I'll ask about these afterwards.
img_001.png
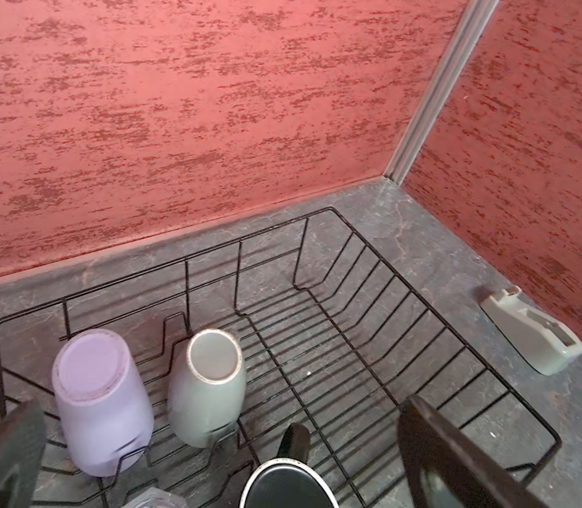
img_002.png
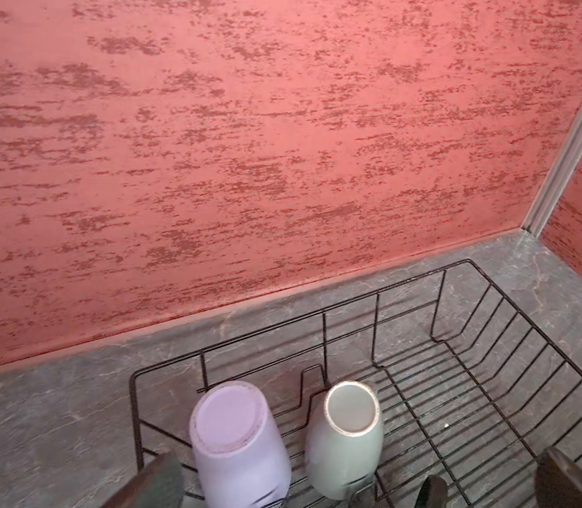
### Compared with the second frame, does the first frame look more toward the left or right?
right

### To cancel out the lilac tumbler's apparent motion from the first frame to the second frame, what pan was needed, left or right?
right

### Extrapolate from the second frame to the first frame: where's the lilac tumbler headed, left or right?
left

